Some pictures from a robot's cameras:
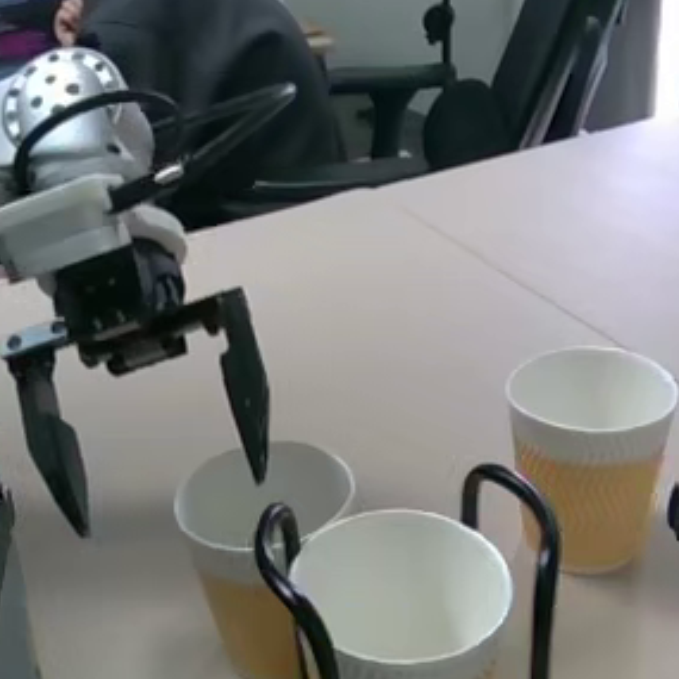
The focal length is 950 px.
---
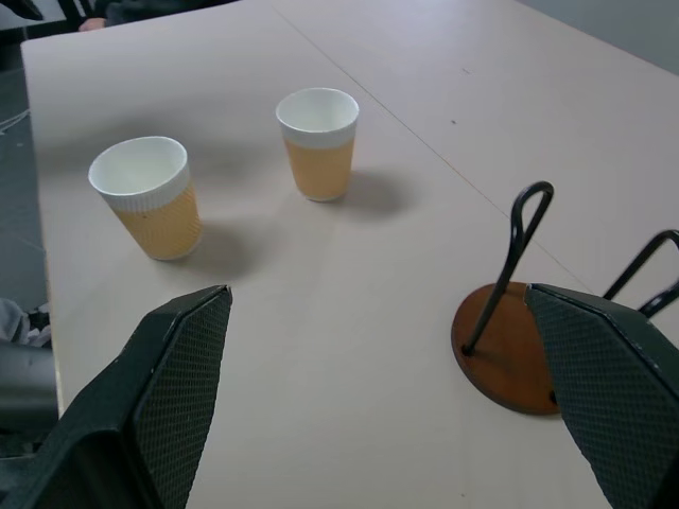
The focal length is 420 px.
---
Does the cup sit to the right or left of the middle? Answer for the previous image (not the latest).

right

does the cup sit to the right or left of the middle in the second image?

left

